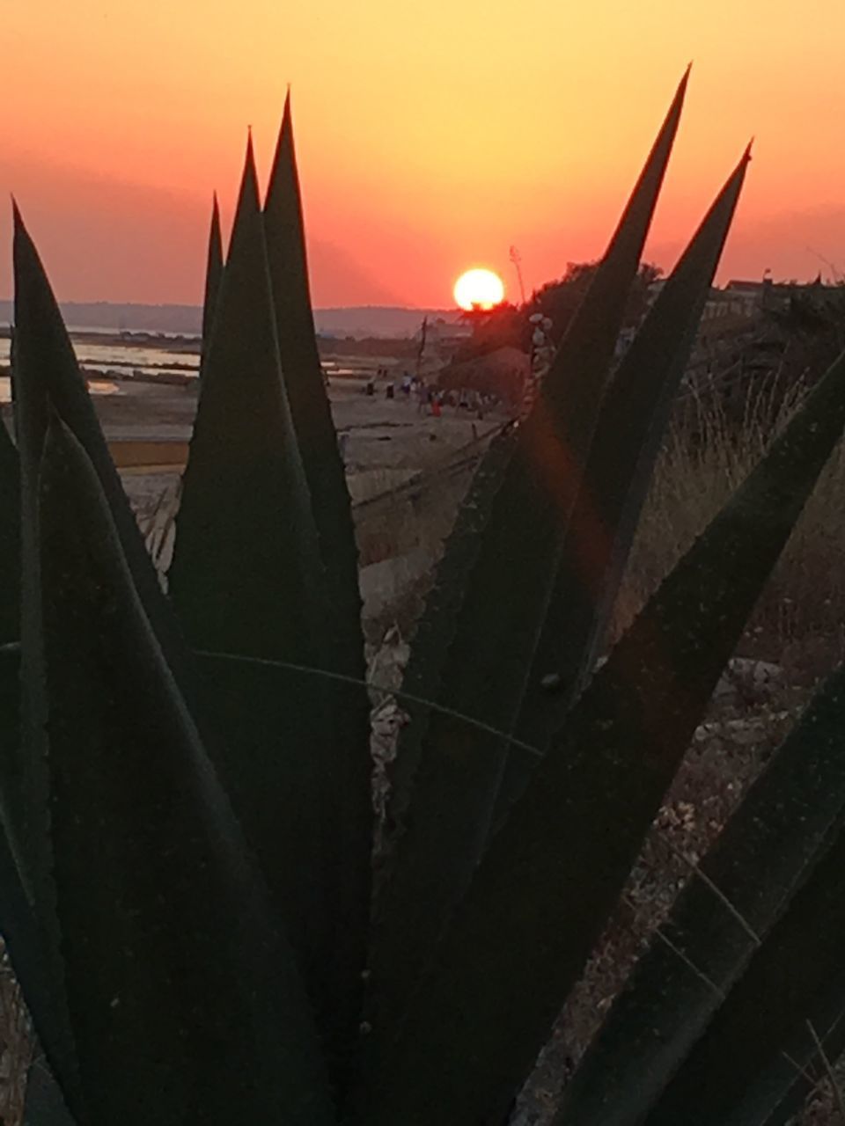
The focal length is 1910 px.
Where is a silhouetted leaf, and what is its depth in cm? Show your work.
Pixel: (338, 581)
Edge pixels: (284, 115), (352, 1041)
Span in the image = √((352 - 284)² + (1041 - 115)²) = 928 px
Actual span ≈ 105.0 cm
Distance = focal length · actual span / span in the image = 1910 · 105.0 / 928 = 216.1 cm
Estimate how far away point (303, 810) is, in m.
2.137
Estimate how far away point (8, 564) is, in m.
2.131
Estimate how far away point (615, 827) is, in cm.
210.0
